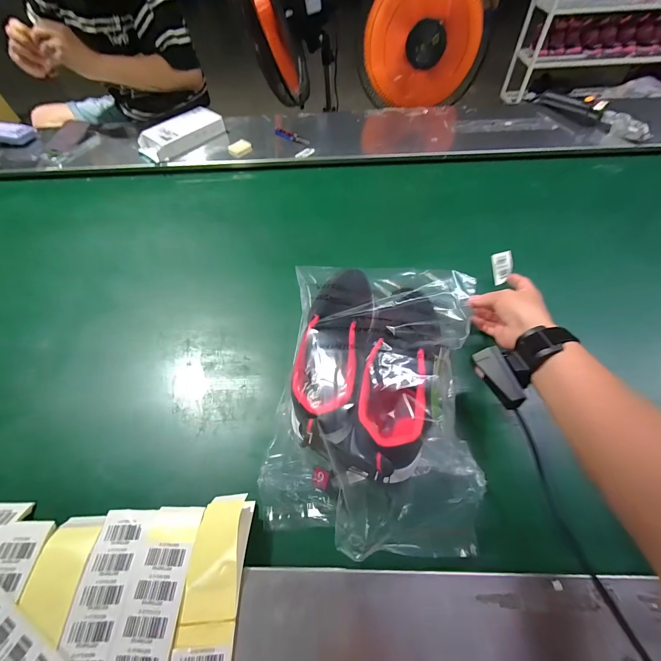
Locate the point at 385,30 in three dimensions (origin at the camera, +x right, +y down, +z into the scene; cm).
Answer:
(13.0, -70.3, 73.4)

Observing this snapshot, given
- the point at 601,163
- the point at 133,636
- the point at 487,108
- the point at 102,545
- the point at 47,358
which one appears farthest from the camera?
the point at 487,108

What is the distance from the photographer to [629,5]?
1630 millimetres

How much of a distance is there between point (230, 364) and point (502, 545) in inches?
15.40

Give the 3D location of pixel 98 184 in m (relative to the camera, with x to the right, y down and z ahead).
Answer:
(-0.571, -0.360, 0.770)

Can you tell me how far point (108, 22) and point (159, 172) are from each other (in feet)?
1.414

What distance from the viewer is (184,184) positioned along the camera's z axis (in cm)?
74.1

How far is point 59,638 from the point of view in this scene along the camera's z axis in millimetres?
284

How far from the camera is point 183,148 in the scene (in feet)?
2.522

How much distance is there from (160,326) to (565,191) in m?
0.893

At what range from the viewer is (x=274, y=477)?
35.3cm

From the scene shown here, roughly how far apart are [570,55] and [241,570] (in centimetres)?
266.8

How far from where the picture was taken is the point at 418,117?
848 mm

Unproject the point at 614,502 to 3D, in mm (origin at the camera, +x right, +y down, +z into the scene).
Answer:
(225, 136, 248)

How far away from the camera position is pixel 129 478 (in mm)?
394

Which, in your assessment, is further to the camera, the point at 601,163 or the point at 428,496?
the point at 601,163

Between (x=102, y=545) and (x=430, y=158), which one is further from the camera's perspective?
(x=430, y=158)

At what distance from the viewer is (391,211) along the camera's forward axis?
76.5 cm

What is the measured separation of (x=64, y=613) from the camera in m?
0.294

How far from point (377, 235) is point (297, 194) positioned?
214 millimetres

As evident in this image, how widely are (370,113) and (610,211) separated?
62.4 centimetres

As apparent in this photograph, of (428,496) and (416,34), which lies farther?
(416,34)

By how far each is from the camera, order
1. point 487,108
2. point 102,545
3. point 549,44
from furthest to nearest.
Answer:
point 487,108
point 549,44
point 102,545
